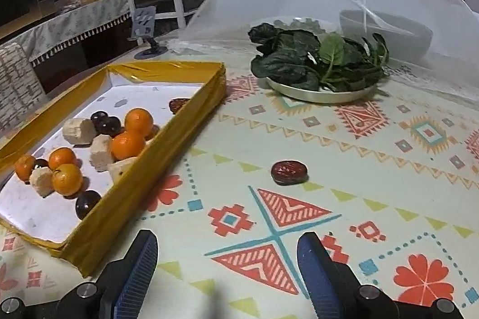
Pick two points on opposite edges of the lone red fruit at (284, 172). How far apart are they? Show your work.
True span ≈ 3.2 cm
Edge pixels: (271, 174), (307, 170)
Span in pixels = √((307 − 271)² + (174 − 170)²) = 36 px
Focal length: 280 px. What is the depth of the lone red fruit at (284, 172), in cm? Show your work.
Distance = focal length × true span ÷ span in pixels = 280 × 3.2 ÷ 36 = 24.9 cm
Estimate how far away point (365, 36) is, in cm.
34.7
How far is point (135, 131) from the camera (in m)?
0.30
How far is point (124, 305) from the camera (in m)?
0.07
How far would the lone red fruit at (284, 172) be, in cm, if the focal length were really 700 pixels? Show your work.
Distance = focal length × true span ÷ span in pixels = 700 × 3.2 ÷ 36 = 62.2 cm
